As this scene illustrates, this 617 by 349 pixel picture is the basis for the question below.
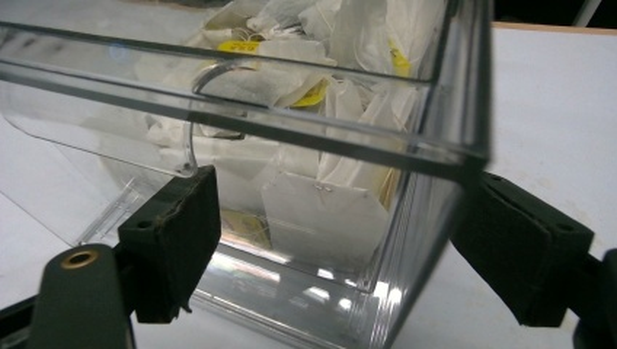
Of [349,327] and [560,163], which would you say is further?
[560,163]

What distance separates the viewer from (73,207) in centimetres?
17.8

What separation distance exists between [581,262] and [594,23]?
2.048 m

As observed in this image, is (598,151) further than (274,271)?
Yes

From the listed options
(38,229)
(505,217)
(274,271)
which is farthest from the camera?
(38,229)

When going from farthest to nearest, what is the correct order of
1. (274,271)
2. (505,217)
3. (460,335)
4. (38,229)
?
(38,229)
(274,271)
(460,335)
(505,217)

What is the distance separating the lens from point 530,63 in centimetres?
24.4

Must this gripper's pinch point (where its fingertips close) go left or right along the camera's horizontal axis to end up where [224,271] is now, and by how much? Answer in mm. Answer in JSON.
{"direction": "left", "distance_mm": 47}

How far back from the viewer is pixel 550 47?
0.256m

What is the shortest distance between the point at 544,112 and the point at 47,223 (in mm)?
307

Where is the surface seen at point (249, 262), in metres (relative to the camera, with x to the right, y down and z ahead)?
(-0.027, 0.042, 0.149)

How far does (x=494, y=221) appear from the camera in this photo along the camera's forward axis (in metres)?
0.076

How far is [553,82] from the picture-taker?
225 millimetres

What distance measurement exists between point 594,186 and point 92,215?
0.269 metres

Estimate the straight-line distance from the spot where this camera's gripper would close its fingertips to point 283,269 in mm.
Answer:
54

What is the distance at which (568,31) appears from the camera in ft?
0.906

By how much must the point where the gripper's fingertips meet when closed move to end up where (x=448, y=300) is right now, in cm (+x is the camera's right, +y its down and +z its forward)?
(5.0, 4.6, 1.8)

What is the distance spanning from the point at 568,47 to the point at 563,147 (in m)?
0.129

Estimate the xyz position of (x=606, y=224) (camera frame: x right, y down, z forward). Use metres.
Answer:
(0.142, 0.024, 0.149)

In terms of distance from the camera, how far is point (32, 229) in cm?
17.0

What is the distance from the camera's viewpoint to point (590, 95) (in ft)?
0.699

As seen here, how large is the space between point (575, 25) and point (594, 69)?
5.172 ft

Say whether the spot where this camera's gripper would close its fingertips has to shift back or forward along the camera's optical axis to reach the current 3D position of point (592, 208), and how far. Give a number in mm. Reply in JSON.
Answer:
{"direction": "forward", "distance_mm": 43}

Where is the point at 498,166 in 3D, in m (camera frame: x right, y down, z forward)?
(0.107, -0.004, 0.177)

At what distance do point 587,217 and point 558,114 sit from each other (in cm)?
8.3

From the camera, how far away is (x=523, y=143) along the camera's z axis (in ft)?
0.616

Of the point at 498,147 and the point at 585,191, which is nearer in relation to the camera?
the point at 585,191
